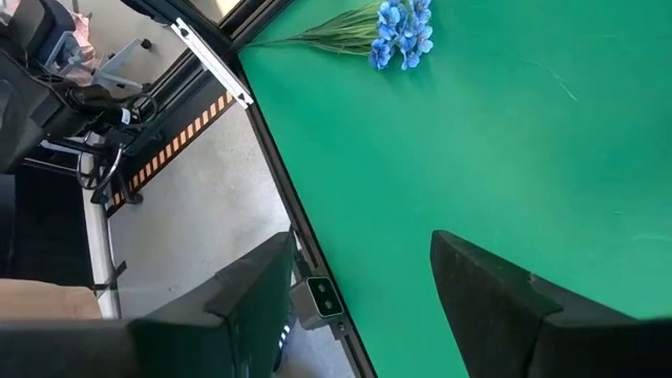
If I'm looking through this camera, how far away is the spot at (x=104, y=172)? Answer in centimetres. Round it.
=> 215 cm
If I'm looking through this camera, how far away is the spot at (x=453, y=216)? Answer in centimetres. Round it.
=> 34 cm
If I'm looking through this camera, how far away is the spot at (x=242, y=222)? Answer in centimetres. Round it.
=> 159 cm
